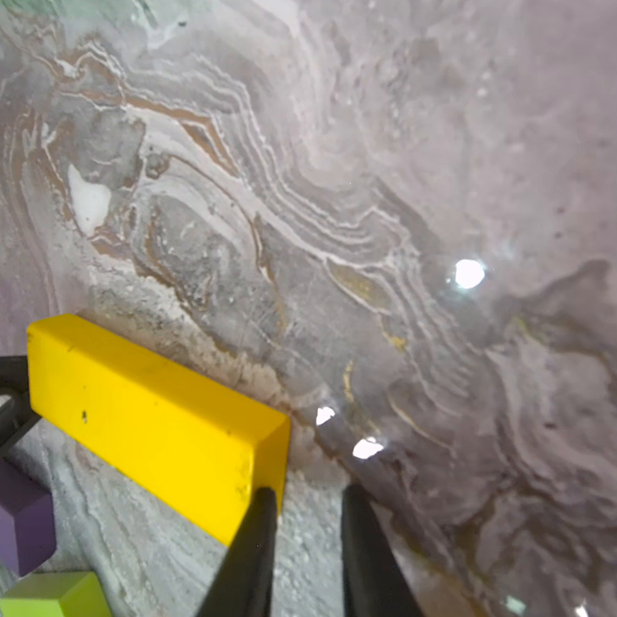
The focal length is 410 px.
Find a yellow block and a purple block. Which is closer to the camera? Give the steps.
Yellow block: at (196, 441), depth ≈ 9.7 cm
Purple block: at (5, 509), depth ≈ 16.4 cm
Depths: 9.7 < 16.4
Answer: yellow block
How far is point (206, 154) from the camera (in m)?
0.102
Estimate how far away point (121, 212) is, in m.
0.121
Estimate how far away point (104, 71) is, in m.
0.115
